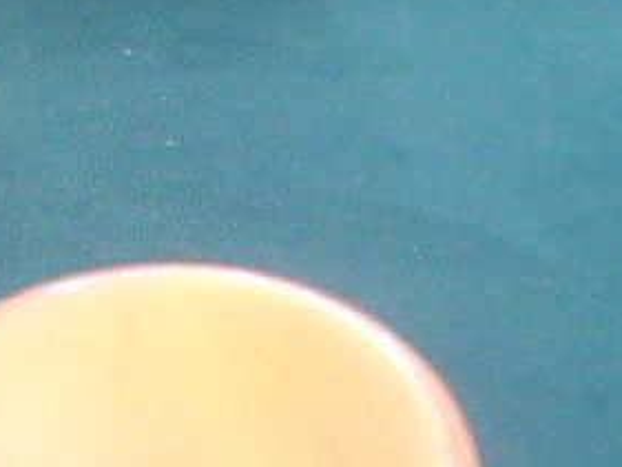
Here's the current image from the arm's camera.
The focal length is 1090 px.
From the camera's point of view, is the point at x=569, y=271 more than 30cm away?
Yes.
